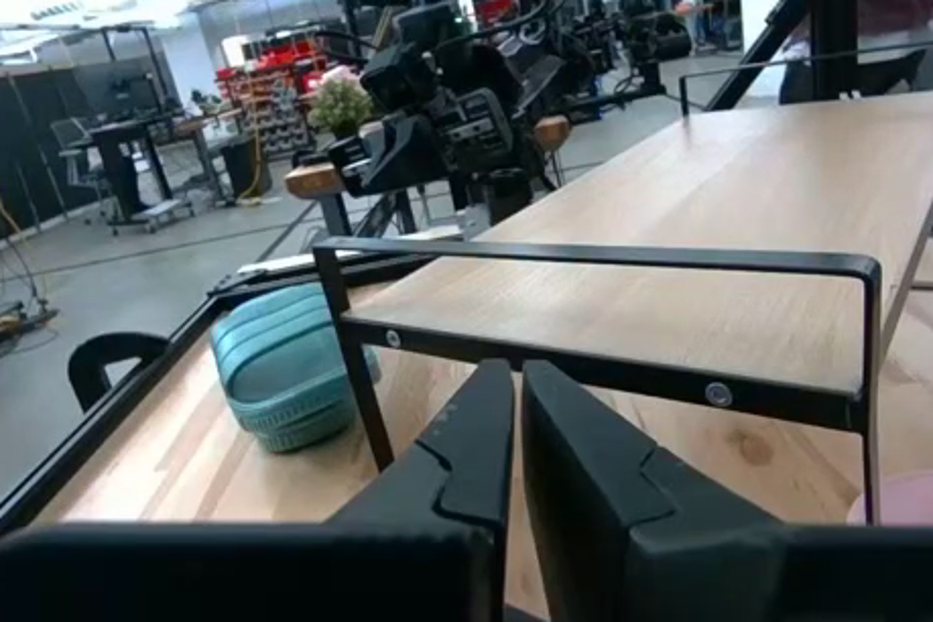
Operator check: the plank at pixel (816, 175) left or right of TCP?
right
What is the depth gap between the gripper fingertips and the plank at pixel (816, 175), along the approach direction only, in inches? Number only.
10.1
